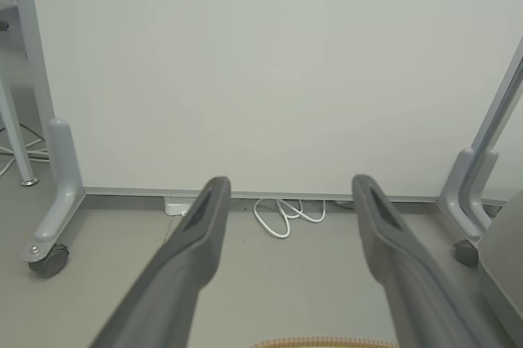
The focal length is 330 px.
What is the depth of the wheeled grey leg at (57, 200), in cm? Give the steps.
Physical size ≈ 28.1 cm
Edges: (42, 274), (71, 133)
Size in the image = √((71 - 42)² + (274 - 133)²) = 144 px
Depth = focal length · physical size / size in the image = 330 · 28.1 / 144 = 64.4 cm
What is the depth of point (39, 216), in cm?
73.9
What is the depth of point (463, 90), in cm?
76.0
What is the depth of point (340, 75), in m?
0.692
